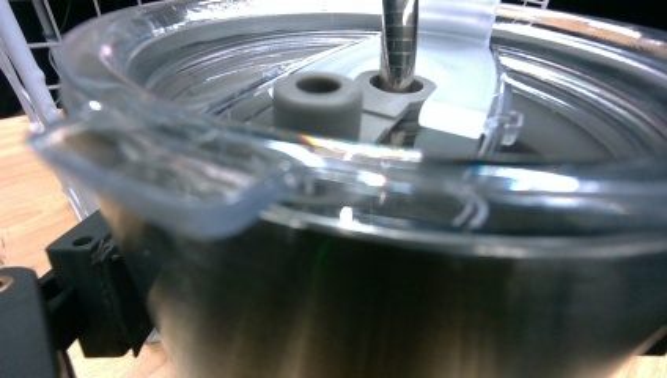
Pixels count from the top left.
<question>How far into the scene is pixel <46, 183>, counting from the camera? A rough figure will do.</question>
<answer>28 centimeters.</answer>
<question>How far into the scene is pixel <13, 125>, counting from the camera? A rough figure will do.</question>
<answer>35 centimeters.</answer>
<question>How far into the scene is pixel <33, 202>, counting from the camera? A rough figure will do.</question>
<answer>26 centimeters.</answer>
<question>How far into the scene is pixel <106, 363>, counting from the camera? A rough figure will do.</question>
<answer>17 centimeters.</answer>
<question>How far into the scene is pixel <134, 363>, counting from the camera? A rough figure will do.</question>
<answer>17 centimeters.</answer>
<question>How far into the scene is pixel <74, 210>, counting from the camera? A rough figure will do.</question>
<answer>26 centimeters.</answer>
